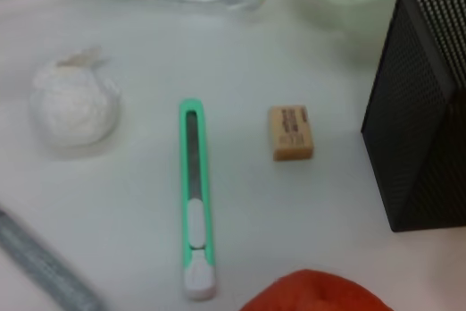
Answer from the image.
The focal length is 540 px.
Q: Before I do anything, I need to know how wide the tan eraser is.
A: That'd be about 2.3 centimeters.
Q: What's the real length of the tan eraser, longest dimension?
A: 3.2 centimeters.
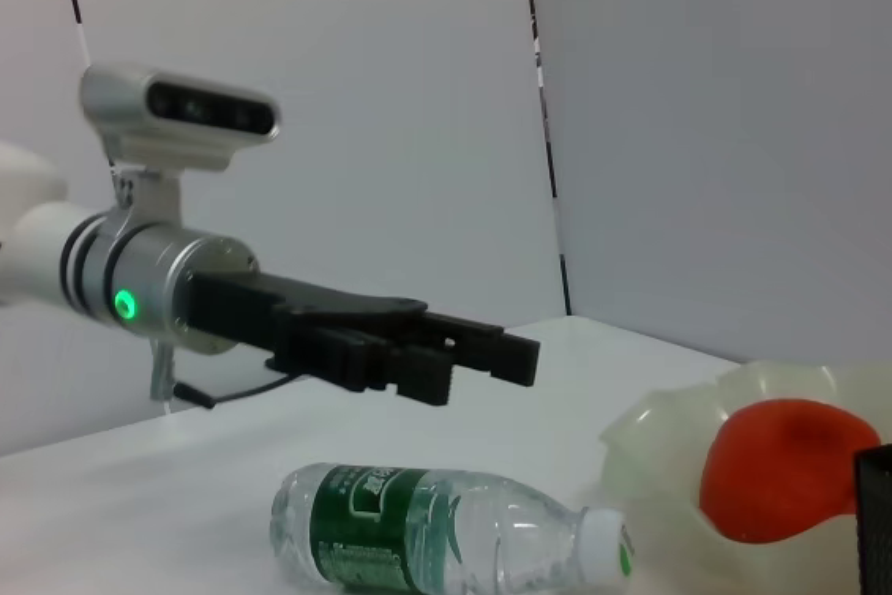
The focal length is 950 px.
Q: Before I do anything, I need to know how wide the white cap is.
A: That'd be about 2.4 centimeters.
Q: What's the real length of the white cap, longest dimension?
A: 3.3 centimeters.
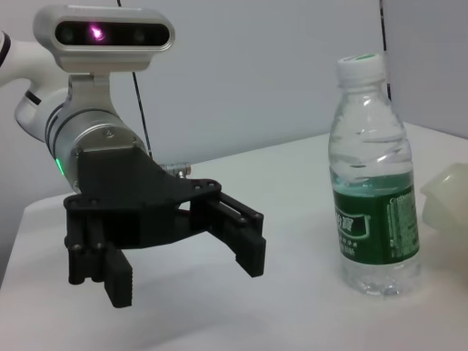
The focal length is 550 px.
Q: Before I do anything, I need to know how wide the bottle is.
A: That'd be about 5.7 centimeters.
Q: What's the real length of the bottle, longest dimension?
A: 17.7 centimeters.
